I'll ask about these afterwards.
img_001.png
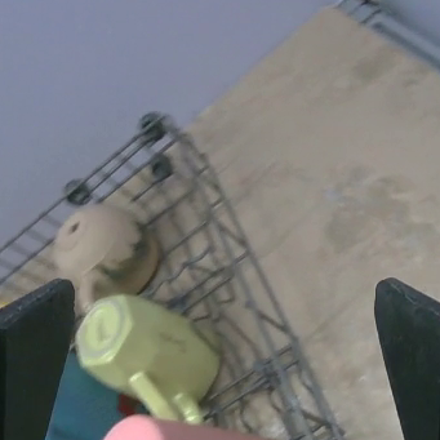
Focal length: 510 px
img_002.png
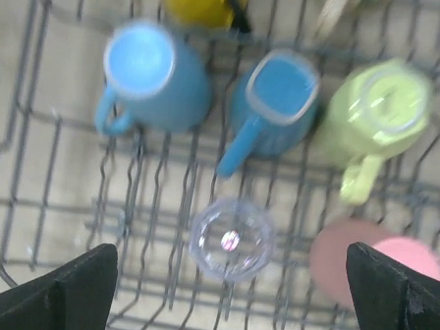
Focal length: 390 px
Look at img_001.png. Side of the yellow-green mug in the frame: left.
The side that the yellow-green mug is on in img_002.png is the right.
